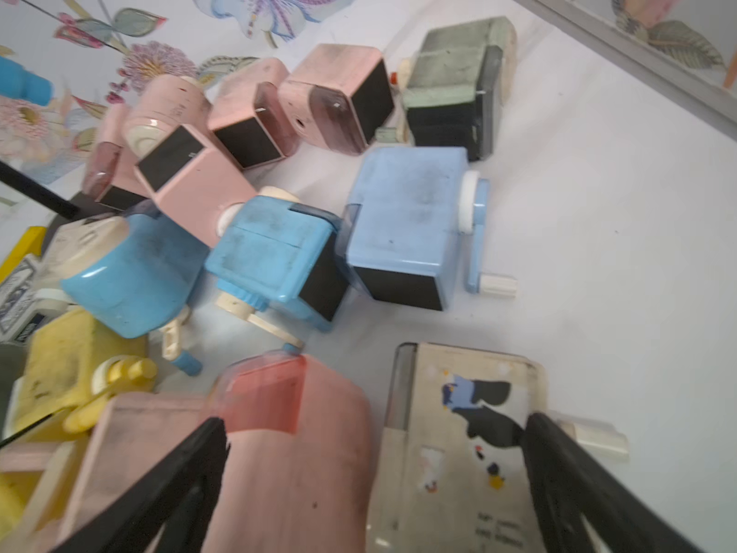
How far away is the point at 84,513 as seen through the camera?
124mm

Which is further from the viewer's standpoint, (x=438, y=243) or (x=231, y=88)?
(x=231, y=88)

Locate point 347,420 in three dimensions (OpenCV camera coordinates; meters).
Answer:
(-0.010, 0.062, 0.146)

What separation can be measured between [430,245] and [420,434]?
0.252ft

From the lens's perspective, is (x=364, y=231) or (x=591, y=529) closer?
(x=591, y=529)

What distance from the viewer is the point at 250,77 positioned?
0.270m

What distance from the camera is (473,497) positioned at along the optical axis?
11.1cm

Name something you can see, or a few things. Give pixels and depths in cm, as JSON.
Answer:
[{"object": "cream sharpener", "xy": [459, 430], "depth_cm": 12.1}, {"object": "pink sharpener", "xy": [293, 454], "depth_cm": 11.5}]

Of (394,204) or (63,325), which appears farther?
(63,325)

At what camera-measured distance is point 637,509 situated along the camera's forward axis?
59mm

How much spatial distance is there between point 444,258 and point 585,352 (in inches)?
3.39

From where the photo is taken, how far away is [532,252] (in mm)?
186

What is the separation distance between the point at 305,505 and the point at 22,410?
0.699 ft

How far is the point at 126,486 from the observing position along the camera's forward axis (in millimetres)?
132

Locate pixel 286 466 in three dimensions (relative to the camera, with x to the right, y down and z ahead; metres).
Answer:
(-0.029, 0.063, 0.112)

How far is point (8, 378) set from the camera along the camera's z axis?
22.7cm

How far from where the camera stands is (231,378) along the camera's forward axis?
140 millimetres

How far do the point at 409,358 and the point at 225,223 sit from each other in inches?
6.66
